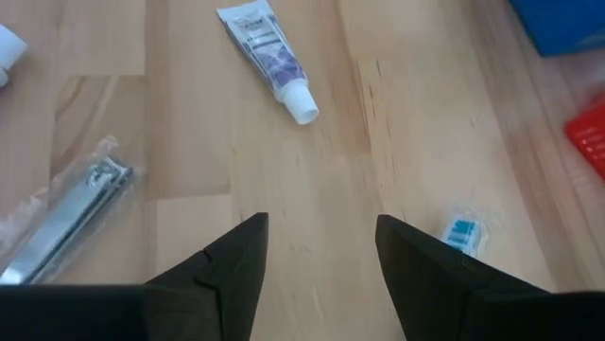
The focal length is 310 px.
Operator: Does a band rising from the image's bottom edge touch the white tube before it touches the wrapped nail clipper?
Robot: no
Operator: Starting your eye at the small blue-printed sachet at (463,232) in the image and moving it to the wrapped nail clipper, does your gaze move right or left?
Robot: left
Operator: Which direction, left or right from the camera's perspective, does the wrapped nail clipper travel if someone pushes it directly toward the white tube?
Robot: right
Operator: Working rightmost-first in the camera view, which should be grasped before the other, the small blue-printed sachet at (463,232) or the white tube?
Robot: the small blue-printed sachet
